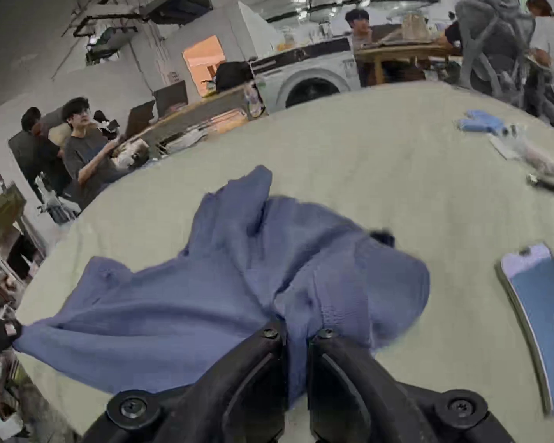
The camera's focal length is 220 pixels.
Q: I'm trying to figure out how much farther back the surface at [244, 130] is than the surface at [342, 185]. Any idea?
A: 50.7 cm
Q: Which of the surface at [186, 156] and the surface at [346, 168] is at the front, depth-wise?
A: The surface at [346, 168]
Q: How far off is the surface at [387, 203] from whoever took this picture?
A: 23.4 cm
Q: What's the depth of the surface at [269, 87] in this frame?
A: 114.8 cm
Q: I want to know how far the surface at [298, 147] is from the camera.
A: 45.5 cm
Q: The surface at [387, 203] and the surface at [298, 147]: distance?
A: 27.3 cm
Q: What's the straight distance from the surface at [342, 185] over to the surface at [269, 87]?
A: 113.8 cm
